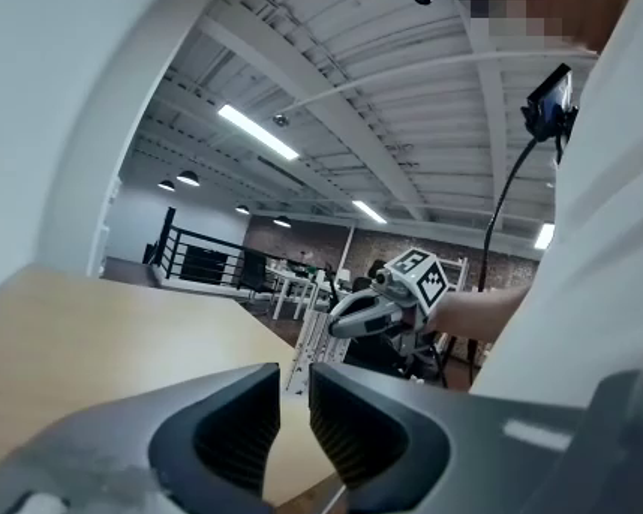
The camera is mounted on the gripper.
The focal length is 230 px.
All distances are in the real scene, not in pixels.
(1) Distance from the spot at x=119, y=301 to the spot at x=282, y=213?
Solution: Estimated: 446.3 centimetres.
(2) how far behind the spot at x=387, y=397, depth-wise, is the spot at x=234, y=336?
Solution: Close to 70.9 centimetres.
(3) Estimate the camera's range to the spot at x=287, y=108.
Solution: Estimated at 222.3 centimetres.
(4) I'd like the distance from the camera to the spot at x=282, y=213.
Solution: I'd say 493.5 centimetres.
(5) what depth is the spot at x=218, y=342 at
Solution: Approximately 68.8 centimetres.
(6) Is it the spot at x=272, y=143 or the spot at x=119, y=301 that's farther from the camera?
Solution: It's the spot at x=272, y=143.
(7) How far is the spot at x=387, y=397 located from the spot at x=218, y=342?
Solution: About 75.5 centimetres apart.
(8) If you stretched a string from the spot at x=234, y=336 straight to the spot at x=272, y=143, how long would it be?
Solution: Somewhere around 259.3 centimetres.
